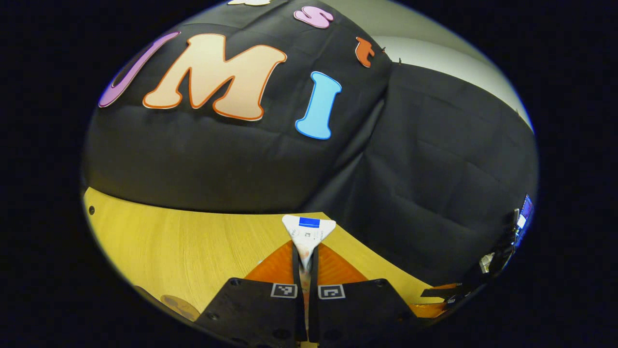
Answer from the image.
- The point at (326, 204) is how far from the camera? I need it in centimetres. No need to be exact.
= 73
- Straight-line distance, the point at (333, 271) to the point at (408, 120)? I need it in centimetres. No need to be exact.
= 92
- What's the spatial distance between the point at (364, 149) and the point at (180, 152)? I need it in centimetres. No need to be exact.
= 82
